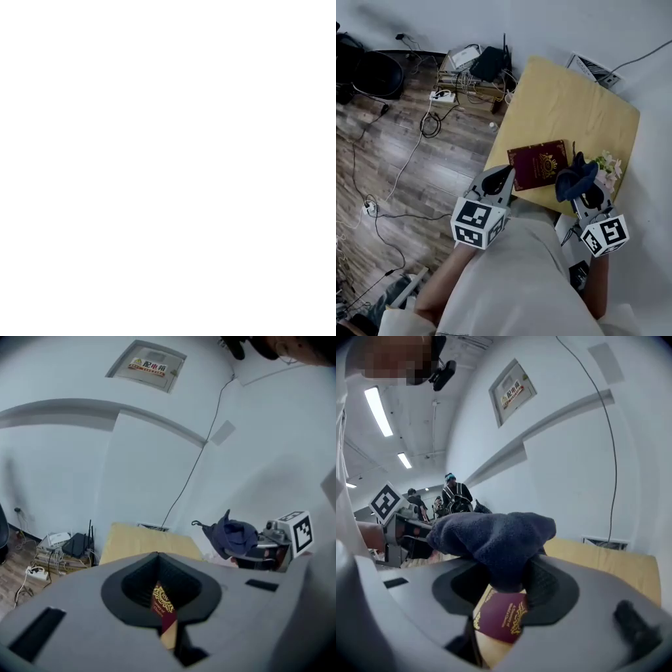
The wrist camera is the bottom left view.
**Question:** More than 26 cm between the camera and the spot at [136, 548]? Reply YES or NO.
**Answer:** YES

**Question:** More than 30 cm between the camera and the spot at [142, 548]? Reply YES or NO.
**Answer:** YES

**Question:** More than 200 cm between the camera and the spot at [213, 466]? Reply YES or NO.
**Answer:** NO

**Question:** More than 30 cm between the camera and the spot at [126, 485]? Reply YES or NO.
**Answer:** YES

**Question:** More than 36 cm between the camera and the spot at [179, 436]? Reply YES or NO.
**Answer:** YES

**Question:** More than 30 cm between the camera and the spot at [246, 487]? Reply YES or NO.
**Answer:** YES

